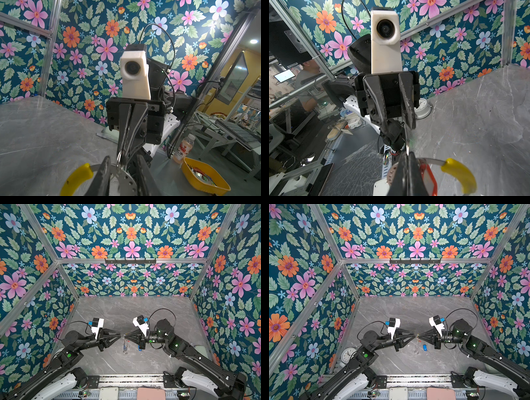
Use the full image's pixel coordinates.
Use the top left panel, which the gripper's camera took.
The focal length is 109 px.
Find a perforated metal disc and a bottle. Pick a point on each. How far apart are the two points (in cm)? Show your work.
Perforated metal disc: at (126, 183), depth ≈ 6.8 cm
Bottle: at (183, 149), depth ≈ 69.6 cm
Difference across the image ≈ 45.0 cm
Depth difference = 69.6 − 6.8 = 62.8 cm
Straight-line distance = √(difference across the image² + depth difference²) = √(45.0² + 62.8²) = 77.3 cm
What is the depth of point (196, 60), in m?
0.646
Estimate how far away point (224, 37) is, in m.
0.601
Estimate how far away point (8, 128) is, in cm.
47.5
